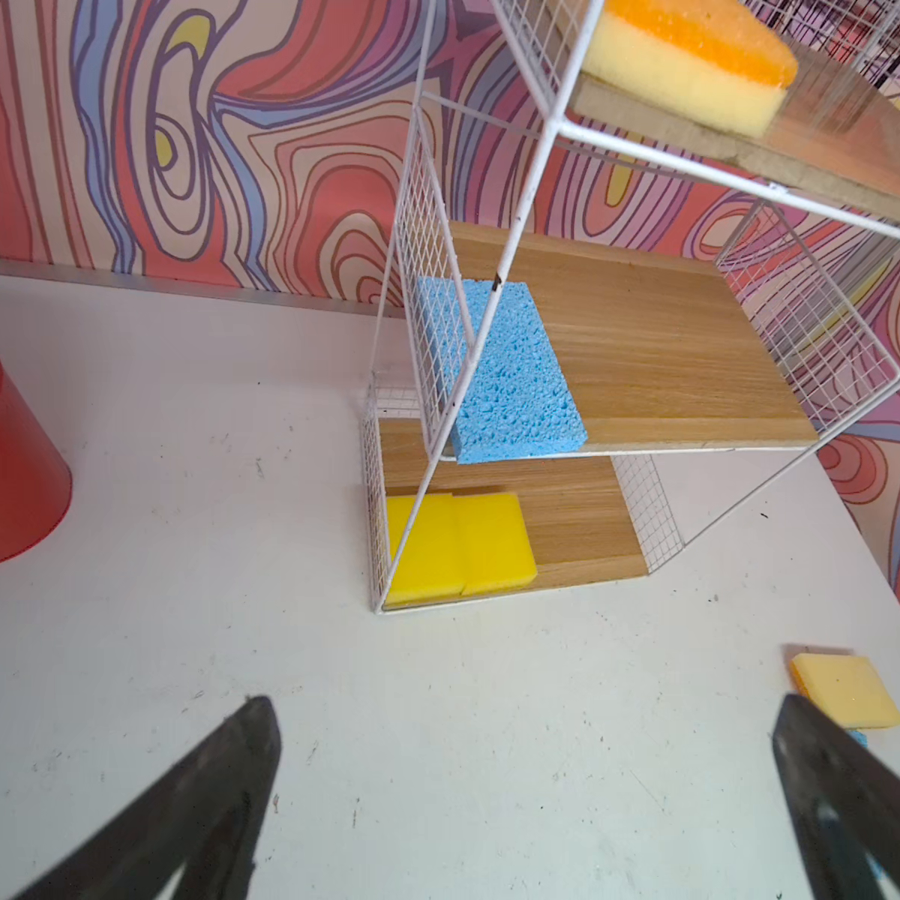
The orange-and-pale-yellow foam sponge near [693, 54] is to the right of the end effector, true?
yes
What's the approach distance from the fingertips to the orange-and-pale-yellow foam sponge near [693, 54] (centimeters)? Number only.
11.5
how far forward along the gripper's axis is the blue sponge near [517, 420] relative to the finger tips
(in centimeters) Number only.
19.0
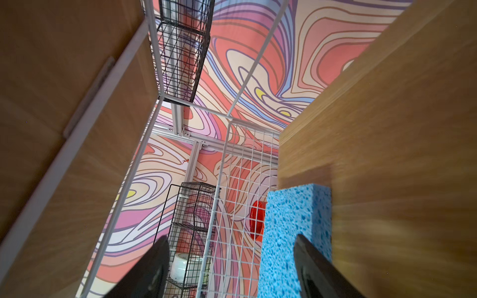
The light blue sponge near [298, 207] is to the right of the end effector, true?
yes
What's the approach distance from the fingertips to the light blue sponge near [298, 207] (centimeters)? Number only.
3.0
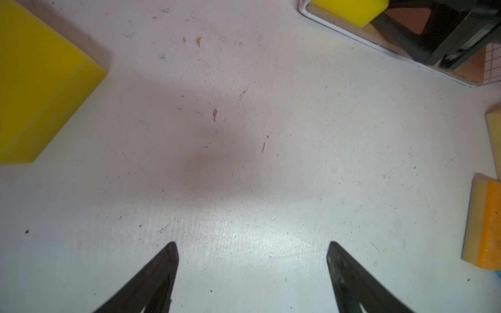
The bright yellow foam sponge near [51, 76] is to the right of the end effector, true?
no
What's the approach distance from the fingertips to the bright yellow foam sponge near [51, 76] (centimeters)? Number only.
6.3
